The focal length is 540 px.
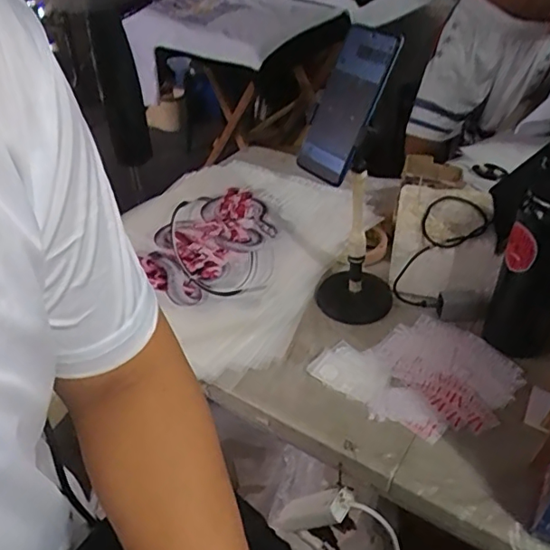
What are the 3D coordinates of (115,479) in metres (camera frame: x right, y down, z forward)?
(-0.098, 0.126, 0.330)

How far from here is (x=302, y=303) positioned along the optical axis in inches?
32.31

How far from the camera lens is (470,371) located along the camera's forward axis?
707mm

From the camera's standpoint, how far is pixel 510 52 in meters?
1.506

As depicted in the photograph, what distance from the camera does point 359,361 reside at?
71.8 centimetres

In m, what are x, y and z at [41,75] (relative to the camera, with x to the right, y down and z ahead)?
(-0.102, -0.087, 0.233)

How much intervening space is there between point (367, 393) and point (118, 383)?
403 millimetres

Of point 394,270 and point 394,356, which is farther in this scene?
point 394,270

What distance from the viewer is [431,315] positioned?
2.587ft

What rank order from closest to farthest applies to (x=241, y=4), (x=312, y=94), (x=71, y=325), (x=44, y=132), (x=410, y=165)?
(x=44, y=132)
(x=71, y=325)
(x=410, y=165)
(x=241, y=4)
(x=312, y=94)

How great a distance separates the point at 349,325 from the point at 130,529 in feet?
1.625

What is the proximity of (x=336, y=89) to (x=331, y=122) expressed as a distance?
38 millimetres

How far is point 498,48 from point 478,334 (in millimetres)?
1223

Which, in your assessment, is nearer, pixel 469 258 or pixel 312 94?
pixel 469 258

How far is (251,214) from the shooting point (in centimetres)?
100.1

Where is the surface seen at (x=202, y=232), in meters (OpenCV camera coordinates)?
(-0.128, -0.074, 0.946)

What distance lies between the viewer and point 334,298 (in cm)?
80.5

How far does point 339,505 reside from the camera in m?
0.643

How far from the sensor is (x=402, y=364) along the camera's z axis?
2.324 ft

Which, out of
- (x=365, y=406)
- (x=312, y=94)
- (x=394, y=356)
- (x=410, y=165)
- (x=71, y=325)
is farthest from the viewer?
(x=312, y=94)

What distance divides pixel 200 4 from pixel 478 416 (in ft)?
6.580

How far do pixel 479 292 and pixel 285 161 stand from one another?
55.0 centimetres

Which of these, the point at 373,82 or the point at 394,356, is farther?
the point at 394,356
